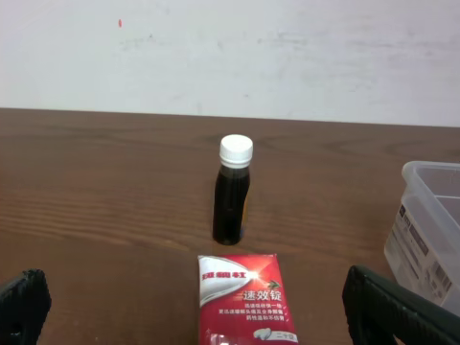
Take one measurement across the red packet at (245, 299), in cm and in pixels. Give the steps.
True span ≈ 6.4 cm
Endpoints: (200, 300), (286, 299)
Span in pixels = √((286 - 200)² + (300 - 299)²) = 86 px
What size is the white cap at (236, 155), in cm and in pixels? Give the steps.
True span ≈ 3.2 cm
Endpoints: (236, 134), (236, 168)
Span in pixels = 168 - 134 = 34 px
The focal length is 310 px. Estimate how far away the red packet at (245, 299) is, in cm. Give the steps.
Distance from the camera = focal length × true span / span in pixels = 310 × 6.4 / 86 = 23.1 cm
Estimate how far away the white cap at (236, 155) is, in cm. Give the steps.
Distance from the camera = focal length × true span / span in pixels = 310 × 3.2 / 34 = 29.2 cm
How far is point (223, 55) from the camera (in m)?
0.543
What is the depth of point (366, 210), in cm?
37.6
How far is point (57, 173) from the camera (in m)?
0.450
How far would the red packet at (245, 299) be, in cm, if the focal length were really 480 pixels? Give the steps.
Distance from the camera = focal length × true span / span in pixels = 480 × 6.4 / 86 = 35.7 cm
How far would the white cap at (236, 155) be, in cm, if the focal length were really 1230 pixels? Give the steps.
Distance from the camera = focal length × true span / span in pixels = 1230 × 3.2 / 34 = 115.8 cm
